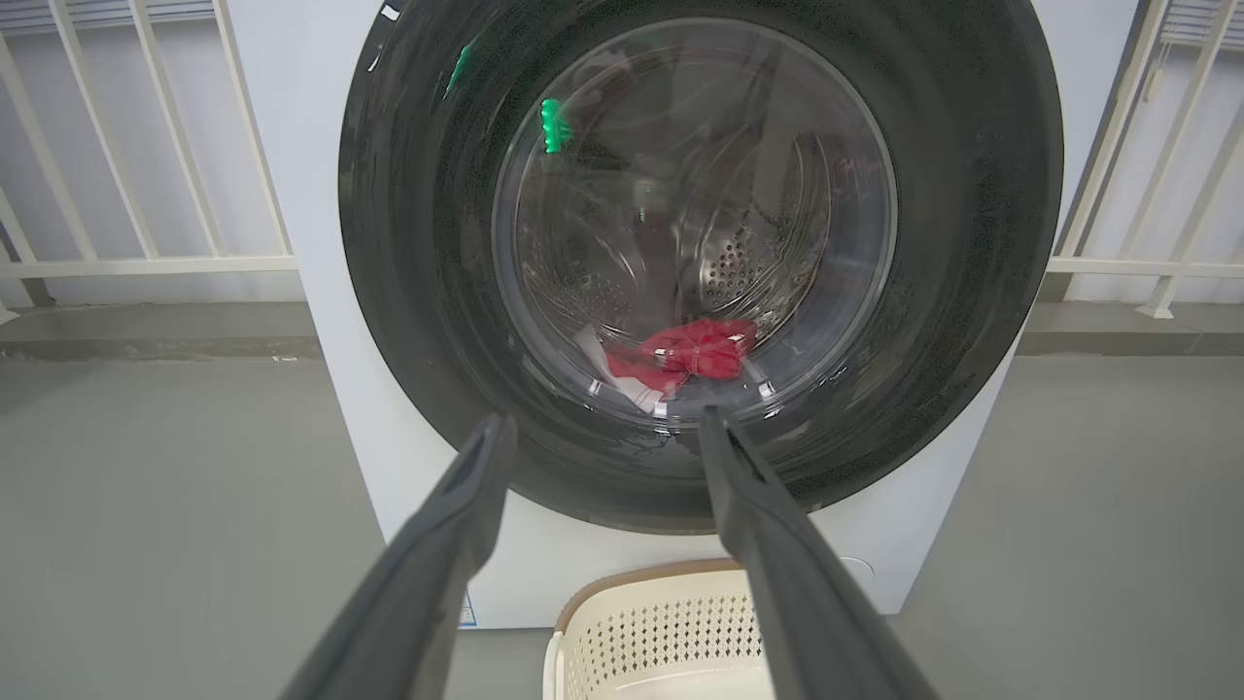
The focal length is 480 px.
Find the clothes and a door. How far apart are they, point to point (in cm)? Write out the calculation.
Clothes: at (690, 353), depth ~ 45.0 cm
Door: at (971, 244), depth ~ 30.7 cm
Difference in the image plane ~ 18.0 cm
Depth difference = 45.0 - 30.7 = 14.3 cm
Total distance = sqrt(difference in the image plane**2 + depth difference**2) = sqrt(18.0**2 + 14.3**2) = 23.0 cm
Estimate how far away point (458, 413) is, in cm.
36.2
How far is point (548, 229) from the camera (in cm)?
37.6
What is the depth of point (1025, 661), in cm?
51.7
